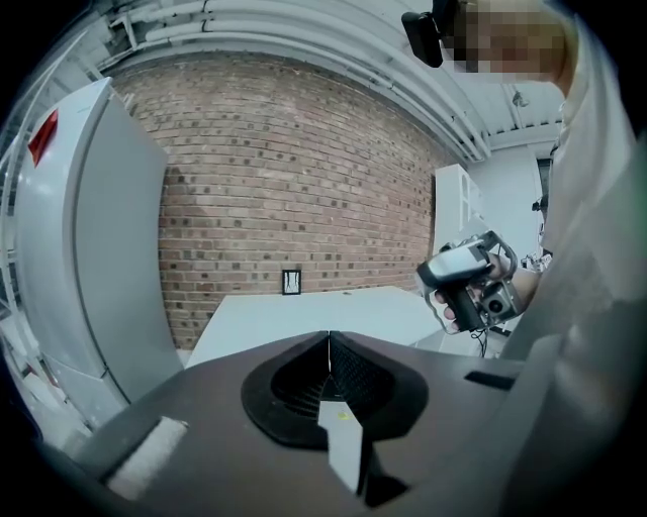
- the spot at pixel (x=359, y=227) distance from the brick wall at (x=284, y=193) (centimetres): 55
- the brick wall at (x=284, y=193) camera range (centimetres): 84
- closer to viewer the spot at pixel (x=392, y=362) vs the spot at pixel (x=346, y=209): spot at pixel (x=392, y=362)
- depth to the spot at pixel (x=359, y=227) (centimetres): 106
- the spot at pixel (x=302, y=326) observed depth (centimetres): 57
- larger camera distance the spot at pixel (x=405, y=236) or the spot at pixel (x=217, y=259): spot at pixel (x=405, y=236)
- Distance (the spot at pixel (x=392, y=151), the spot at pixel (x=405, y=236)) (centimetres): 76
